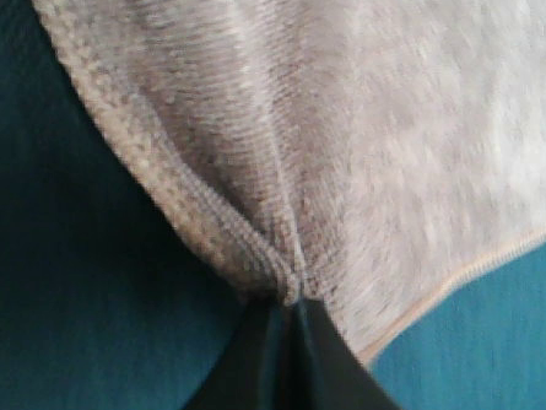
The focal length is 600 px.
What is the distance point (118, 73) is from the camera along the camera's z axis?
0.119 m

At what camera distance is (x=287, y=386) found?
106 mm

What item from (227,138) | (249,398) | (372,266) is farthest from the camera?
(372,266)

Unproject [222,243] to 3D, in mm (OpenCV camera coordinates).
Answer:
(-11, 8, 128)

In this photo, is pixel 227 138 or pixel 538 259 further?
pixel 538 259

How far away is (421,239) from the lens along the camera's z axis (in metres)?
0.180

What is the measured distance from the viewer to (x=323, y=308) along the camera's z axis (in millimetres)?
113

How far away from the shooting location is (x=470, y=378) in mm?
219

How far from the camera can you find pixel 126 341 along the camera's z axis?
0.426 feet

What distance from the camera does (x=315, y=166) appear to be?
14.8cm

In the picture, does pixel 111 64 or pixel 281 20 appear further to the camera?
pixel 281 20

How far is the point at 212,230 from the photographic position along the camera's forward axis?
0.418 ft

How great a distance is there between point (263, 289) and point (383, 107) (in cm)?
6.7

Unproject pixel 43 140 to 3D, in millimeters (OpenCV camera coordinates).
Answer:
(-42, -12, 113)

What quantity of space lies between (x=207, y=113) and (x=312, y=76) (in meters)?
0.033

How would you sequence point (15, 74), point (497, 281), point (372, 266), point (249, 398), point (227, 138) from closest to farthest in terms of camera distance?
point (249, 398)
point (15, 74)
point (227, 138)
point (372, 266)
point (497, 281)

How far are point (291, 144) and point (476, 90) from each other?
8.0 cm

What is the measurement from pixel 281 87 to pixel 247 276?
1.77 inches

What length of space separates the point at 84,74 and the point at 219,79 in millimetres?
27

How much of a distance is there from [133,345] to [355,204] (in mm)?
66

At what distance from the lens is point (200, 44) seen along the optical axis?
0.406 ft

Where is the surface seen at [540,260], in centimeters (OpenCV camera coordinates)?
(10.4, 2.2, 23.7)

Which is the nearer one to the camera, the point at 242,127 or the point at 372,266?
the point at 242,127
